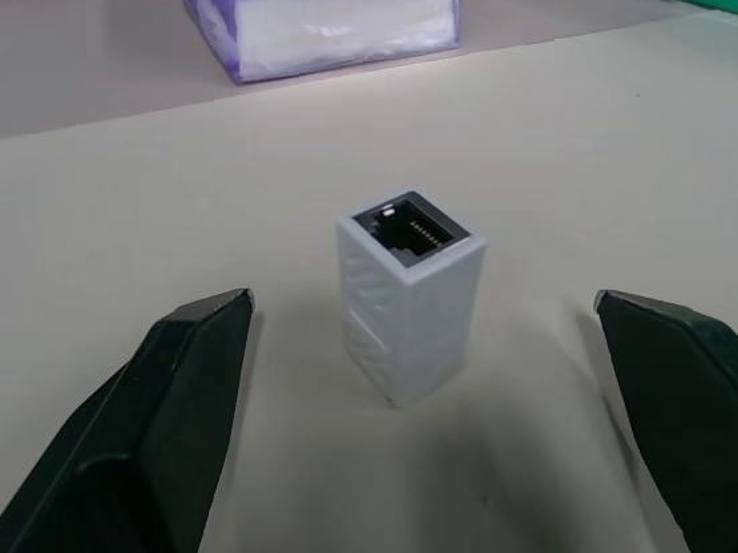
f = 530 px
Which lies at the greater depth: the spot at pixel (x=112, y=399) or the spot at pixel (x=601, y=403)?
Answer: the spot at pixel (x=601, y=403)
Of the white coupler near (x=411, y=310) and the spot at pixel (x=254, y=342), which lies nearer to the camera?
Answer: the white coupler near (x=411, y=310)
Where along the depth axis is the spot at pixel (x=358, y=440), counting from the camera in inches?
Answer: around 3.7 inches
Now find how far the white coupler near (x=411, y=310) is from the spot at pixel (x=358, y=440). In inches, please.
Answer: around 1.1 inches
The spot at pixel (x=535, y=468) is how far from the spot at pixel (x=339, y=225) in inches?
Answer: around 2.1 inches
Find the depth of the spot at pixel (x=652, y=313). In inches, please.
Answer: around 3.2 inches
